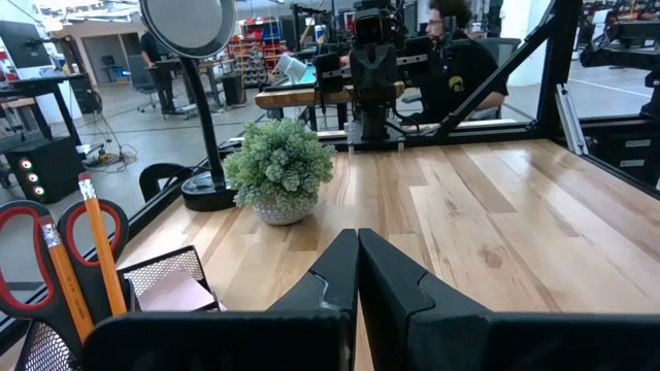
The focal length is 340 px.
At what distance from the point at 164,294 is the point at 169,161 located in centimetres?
363.1

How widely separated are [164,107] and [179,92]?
17.88 inches

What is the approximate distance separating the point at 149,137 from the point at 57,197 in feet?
6.043

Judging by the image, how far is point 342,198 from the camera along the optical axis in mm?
532

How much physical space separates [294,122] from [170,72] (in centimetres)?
542.9

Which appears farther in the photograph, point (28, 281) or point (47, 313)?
point (28, 281)

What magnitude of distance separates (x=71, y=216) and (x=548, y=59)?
769 mm

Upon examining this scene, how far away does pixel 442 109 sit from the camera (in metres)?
0.737

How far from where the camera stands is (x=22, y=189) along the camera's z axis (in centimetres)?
278.7

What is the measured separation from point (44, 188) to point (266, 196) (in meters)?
3.321

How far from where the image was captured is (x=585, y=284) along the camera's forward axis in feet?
1.033

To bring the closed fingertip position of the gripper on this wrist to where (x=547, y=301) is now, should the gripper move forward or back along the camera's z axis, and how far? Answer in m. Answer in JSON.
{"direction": "forward", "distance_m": 0.193}

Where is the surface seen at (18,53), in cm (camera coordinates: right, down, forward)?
(-299.2, -129.3, 315.3)

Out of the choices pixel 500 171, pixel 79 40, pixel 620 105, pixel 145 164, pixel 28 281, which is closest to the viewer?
pixel 500 171

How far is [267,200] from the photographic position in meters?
0.431

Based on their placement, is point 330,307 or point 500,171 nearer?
point 330,307

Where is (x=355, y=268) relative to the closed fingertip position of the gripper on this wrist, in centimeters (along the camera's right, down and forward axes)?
(-0.5, -0.1, -3.4)

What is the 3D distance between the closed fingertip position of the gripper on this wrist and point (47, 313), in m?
0.210

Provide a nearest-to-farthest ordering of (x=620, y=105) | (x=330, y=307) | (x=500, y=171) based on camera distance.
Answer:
(x=330, y=307)
(x=500, y=171)
(x=620, y=105)

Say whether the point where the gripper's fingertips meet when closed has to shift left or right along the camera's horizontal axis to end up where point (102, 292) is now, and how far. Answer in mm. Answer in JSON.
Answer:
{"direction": "left", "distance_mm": 159}

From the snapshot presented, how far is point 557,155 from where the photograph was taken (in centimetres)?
60.7

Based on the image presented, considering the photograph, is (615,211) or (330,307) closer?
(330,307)

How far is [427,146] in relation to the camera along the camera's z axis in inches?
28.07

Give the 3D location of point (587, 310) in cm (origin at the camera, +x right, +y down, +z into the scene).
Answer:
(22.2, 10.7, 28.8)

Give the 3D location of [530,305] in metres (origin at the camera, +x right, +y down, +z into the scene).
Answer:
(0.180, 0.106, 0.301)

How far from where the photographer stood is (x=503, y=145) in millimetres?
681

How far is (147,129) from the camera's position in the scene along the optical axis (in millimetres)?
4983
